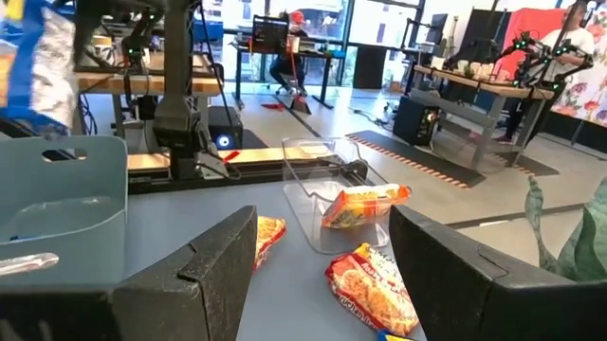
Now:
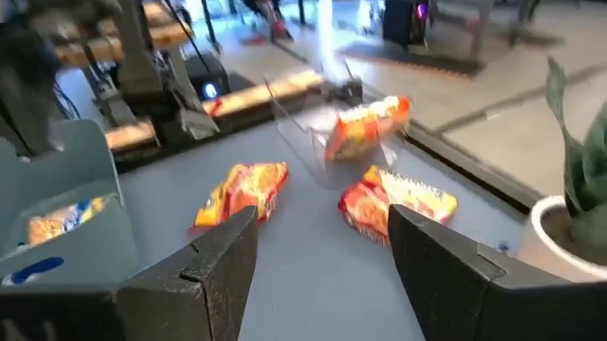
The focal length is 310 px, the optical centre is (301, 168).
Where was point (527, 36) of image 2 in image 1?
[523, 161]
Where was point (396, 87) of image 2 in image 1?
[398, 178]
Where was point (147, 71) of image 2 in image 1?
[181, 111]
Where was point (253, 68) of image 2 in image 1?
[268, 131]
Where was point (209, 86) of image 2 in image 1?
[223, 137]
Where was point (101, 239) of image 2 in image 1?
[100, 247]
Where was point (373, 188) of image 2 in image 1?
[361, 263]
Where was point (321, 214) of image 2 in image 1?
[308, 277]
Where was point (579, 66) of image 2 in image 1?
[569, 198]
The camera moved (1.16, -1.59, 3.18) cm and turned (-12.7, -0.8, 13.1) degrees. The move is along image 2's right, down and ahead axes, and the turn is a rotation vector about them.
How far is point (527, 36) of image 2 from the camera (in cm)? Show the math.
Same point in image 1: (523, 161)
Lens distortion: small
With the camera's turn undone = (523, 161) rotated by (12.7, 0.8, -13.1) degrees = (525, 36)
Parallax in x = 525 − 527 = -2 px, too small to triangulate
Estimated depth ≈ 337.6 cm
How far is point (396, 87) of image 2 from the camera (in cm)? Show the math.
Same point in image 1: (398, 178)
Lens distortion: small
With the camera's turn undone = (398, 178) rotated by (12.7, 0.8, -13.1) degrees = (397, 85)
Parallax in y = 85 − 87 = -2 px, too small to triangulate
Estimated depth ≈ 261.7 cm
